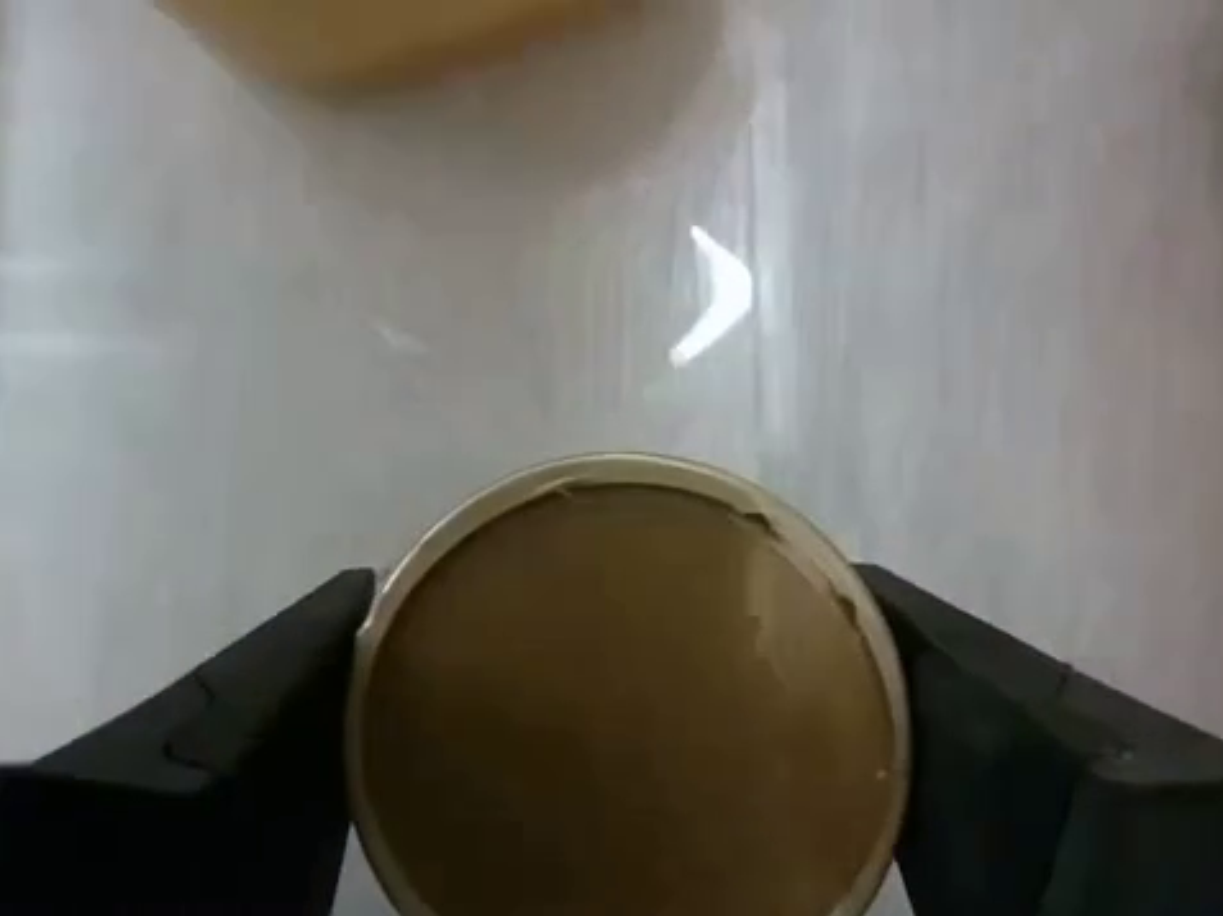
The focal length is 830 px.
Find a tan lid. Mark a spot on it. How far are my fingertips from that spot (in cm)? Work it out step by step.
Where the fingertips would meet: pixel (605, 615), depth ≈ 11.0 cm
Tan lid: pixel (629, 729), depth ≈ 8.4 cm
Forward = object depth − fingertip depth = 8.4 − 11.0 = -2.6 cm
Right of the fingertips ≈ 0.0 cm
Down from the fingertips ≈ 0.7 cm
Distance = √(forward² + right² + down²) = √((-2.6)² + 0.0² + 0.7²) = 2.7 cm
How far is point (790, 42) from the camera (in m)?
0.216
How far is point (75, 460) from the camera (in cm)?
21.7
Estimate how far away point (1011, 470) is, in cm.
19.9
